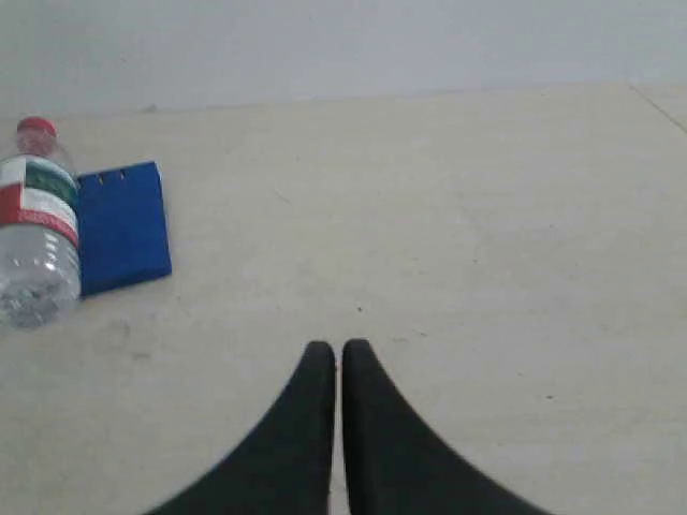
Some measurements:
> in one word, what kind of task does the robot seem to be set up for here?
manipulation
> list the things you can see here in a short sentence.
there's a clear bottle with a red cap, a flat blue object, a pale tabletop and a dark gripper.
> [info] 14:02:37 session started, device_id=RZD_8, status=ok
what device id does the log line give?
it's RZD_8
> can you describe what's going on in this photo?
a dark two-fingered gripper points out over a pale, mostly empty tabletop with a few small marks on it. off to the left there's a clear plastic bottle with a red cap lying next to a flat blue object. the gripper isn't holding anything that can be seen.
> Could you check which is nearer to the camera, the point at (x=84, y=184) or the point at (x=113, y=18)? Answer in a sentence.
Of the point at (x=84, y=184) and the point at (x=113, y=18), the lower depth value goes to the point at (x=84, y=184).
